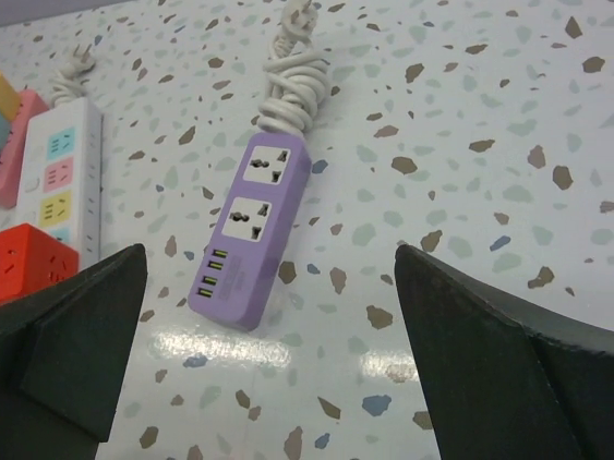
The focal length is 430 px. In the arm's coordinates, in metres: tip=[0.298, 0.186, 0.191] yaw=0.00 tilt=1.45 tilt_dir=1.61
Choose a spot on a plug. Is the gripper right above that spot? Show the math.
Plug: pixel (295, 13)
Going straight down, the gripper lands at: (353, 365)
Offset right in the picture ≈ -0.011 m
Offset up in the picture ≈ 0.281 m
Picture right, in the arm's axes = (cos(yaw), sin(yaw)) = (cos(0.00), sin(0.00)) = (1.000, 0.000)
Picture up, in the arm's axes = (-sin(yaw), cos(yaw)) = (0.000, 1.000)
Move = offset right · picture right + offset up · picture up = -0.011 · (1.000, 0.000) + 0.281 · (0.000, 1.000) = (-0.011, 0.281) m
New position = tip + move = (0.298, 0.186) + (-0.011, 0.281) = (0.287, 0.467) m
Length of the move = √((-0.011)² + 0.281²) = 0.281 m
Lined up (within 0.02 m)? 0.281 ≥ 0.02, so no
